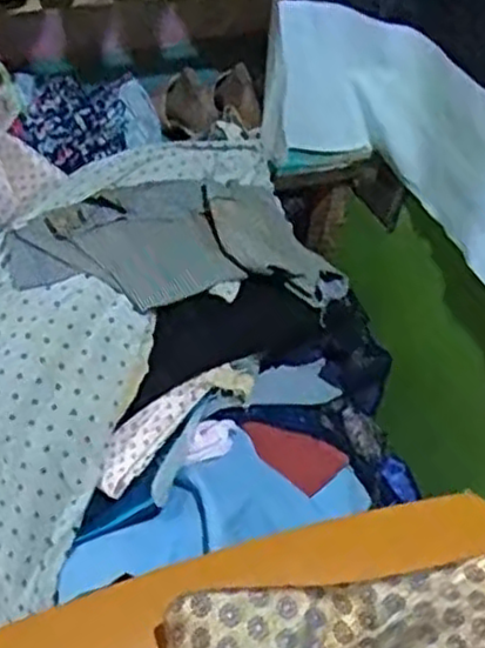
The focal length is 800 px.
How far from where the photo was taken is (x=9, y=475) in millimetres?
824

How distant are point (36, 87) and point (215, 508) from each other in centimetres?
58.8

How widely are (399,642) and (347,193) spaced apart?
935 mm

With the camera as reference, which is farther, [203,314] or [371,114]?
[371,114]

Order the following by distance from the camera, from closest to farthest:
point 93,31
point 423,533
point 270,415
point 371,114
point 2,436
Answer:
point 423,533 → point 2,436 → point 270,415 → point 371,114 → point 93,31

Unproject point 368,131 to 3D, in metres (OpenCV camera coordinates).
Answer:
(0.192, -0.296, 1.238)

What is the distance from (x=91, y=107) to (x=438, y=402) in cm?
70.1

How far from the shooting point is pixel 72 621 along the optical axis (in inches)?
24.26

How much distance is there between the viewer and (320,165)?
1.25 meters

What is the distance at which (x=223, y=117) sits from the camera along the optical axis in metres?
1.14

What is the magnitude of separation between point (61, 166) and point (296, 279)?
345 millimetres

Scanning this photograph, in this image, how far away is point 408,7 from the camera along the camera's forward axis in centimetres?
112.5

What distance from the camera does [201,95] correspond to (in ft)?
3.89

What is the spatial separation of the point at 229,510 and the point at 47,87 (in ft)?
1.93

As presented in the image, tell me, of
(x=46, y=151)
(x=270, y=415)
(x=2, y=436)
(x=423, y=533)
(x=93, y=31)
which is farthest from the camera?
(x=93, y=31)

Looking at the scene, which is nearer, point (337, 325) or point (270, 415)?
point (270, 415)

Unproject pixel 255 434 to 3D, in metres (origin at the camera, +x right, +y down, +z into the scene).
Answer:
(0.014, 0.123, 0.891)

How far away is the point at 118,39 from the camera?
4.523 ft

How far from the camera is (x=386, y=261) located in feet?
4.48

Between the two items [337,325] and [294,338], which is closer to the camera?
[294,338]

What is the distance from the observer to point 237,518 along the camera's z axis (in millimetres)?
770

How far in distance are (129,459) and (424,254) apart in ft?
2.32

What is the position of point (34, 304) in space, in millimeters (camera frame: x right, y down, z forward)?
(-229, -22, 871)
